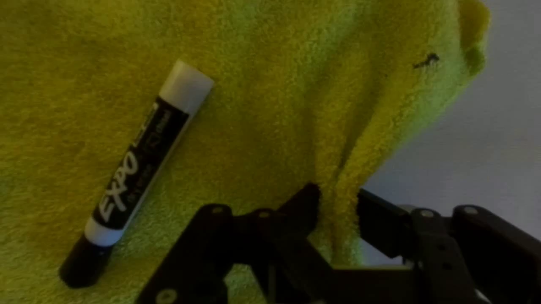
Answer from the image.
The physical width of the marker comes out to 0.7 inches.
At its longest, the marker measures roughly 4.8 inches.
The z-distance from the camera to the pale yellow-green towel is 5.9 inches.
